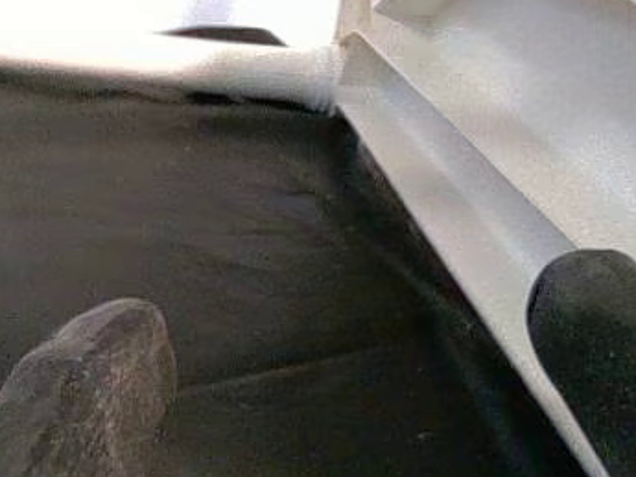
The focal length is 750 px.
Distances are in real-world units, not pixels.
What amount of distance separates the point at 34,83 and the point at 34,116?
0.160ft

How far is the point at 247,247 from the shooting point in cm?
37.8

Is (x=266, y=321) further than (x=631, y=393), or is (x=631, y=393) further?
(x=266, y=321)

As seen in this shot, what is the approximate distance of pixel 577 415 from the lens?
9.4cm

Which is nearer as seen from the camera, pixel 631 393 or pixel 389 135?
pixel 631 393

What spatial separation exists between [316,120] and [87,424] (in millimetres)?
489

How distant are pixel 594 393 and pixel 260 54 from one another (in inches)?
18.15

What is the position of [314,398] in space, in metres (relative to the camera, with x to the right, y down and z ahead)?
(-0.001, 0.059, 0.280)

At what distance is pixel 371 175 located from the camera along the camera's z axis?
1.523 ft

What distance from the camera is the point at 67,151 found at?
429 millimetres

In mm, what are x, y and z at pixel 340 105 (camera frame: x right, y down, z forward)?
(15, -88, 494)

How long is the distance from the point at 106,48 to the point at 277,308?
0.25 m

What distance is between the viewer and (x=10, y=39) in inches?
18.27

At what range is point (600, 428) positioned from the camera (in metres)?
0.09

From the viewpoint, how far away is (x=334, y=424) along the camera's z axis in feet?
0.88

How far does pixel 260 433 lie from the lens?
0.838 feet

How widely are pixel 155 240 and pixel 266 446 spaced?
0.14 metres

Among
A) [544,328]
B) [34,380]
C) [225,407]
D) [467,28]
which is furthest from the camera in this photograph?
[467,28]

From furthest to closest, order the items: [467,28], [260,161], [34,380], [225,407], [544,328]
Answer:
1. [260,161]
2. [467,28]
3. [225,407]
4. [544,328]
5. [34,380]

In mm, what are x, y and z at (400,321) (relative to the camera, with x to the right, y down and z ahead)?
(38, 38, 344)

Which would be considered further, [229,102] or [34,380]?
[229,102]

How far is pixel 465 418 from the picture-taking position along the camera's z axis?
0.952 ft
